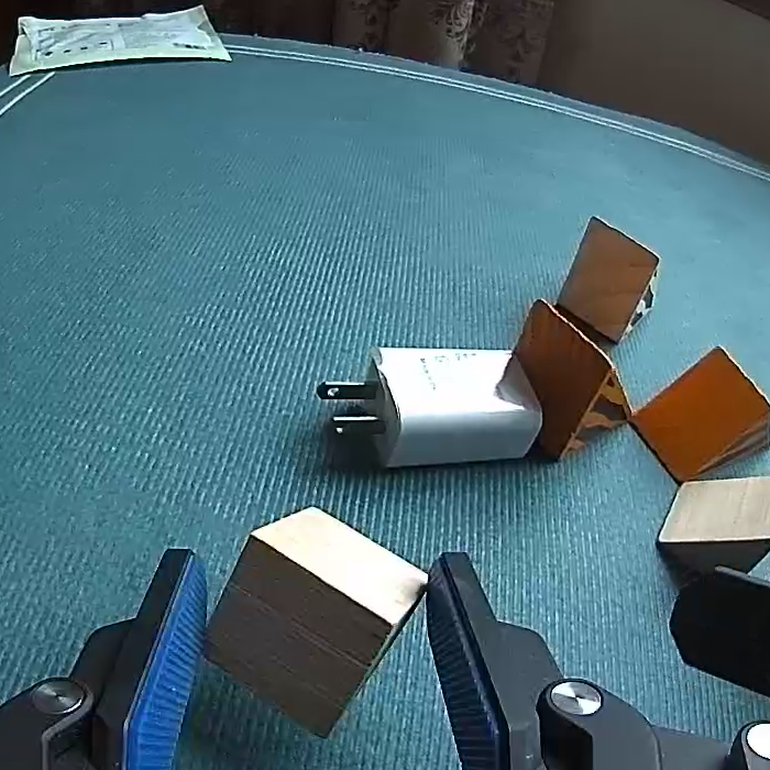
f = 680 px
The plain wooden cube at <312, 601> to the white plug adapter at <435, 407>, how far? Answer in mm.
74
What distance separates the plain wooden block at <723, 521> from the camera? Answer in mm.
161
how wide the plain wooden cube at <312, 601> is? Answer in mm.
30
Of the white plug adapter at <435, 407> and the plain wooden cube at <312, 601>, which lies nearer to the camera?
plain wooden cube
